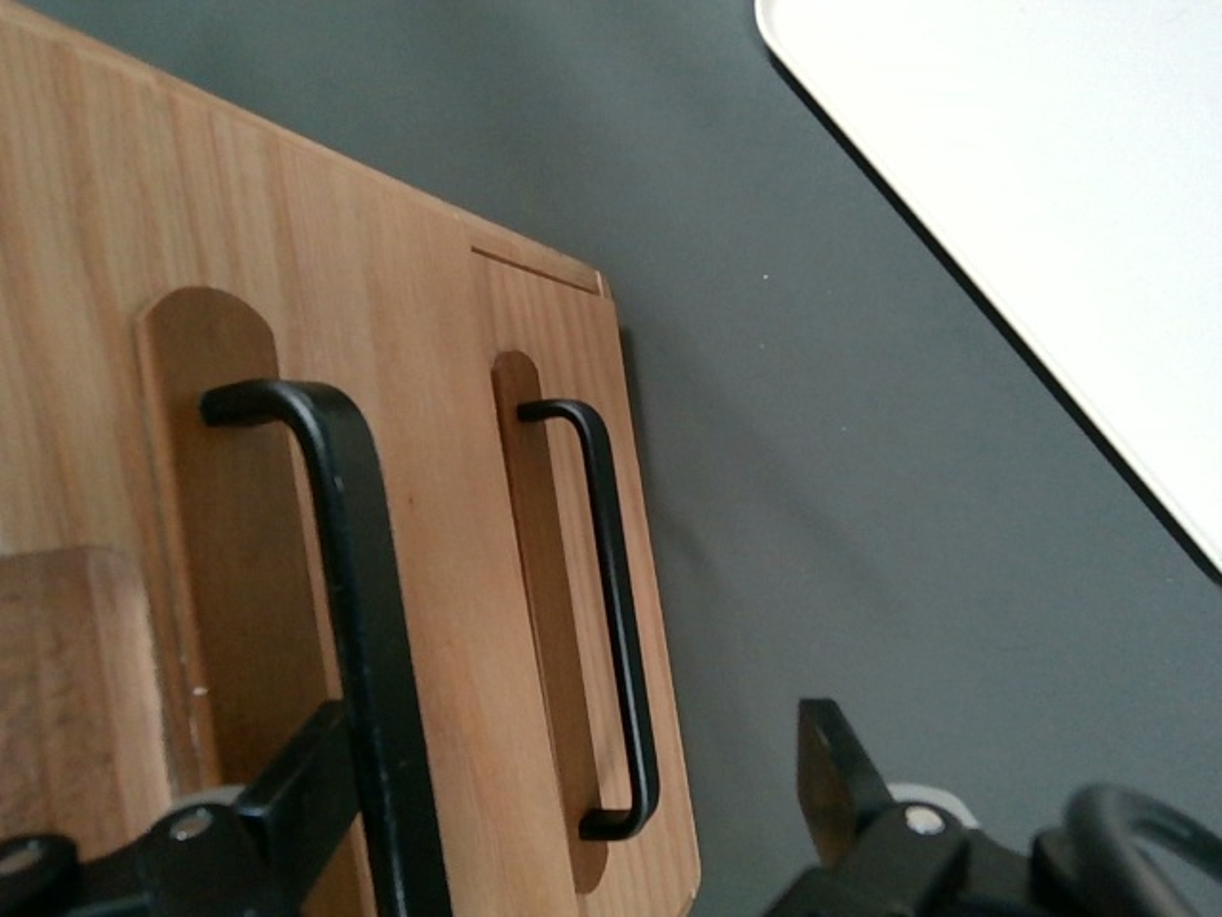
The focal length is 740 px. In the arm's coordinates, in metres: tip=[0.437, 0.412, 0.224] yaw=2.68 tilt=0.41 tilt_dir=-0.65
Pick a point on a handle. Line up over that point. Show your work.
Handle: at (604, 822)
Where the gripper would land: (789, 538)
Gap right in the image ≈ -0.044 m
Gap up in the image ≈ -0.089 m
Image right, in the arm's axes = (cos(yaw), sin(yaw)) = (cos(2.68), sin(2.68)) = (-0.895, 0.445)
Image up, in the arm's axes = (-sin(yaw), cos(yaw)) = (-0.445, -0.895)
Move = gap right × image right + gap up × image up = -0.044 × (-0.895, 0.445) + (-0.089) × (-0.445, -0.895) = (0.079, 0.060) m
Goal = tip + move = (0.437, 0.412) + (0.079, 0.060) = (0.516, 0.472) m
Distance to move = √(0.079² + 0.060²) = 0.099 m
Already lined up (within 0.02 m)? 0.099 ≥ 0.02, so no
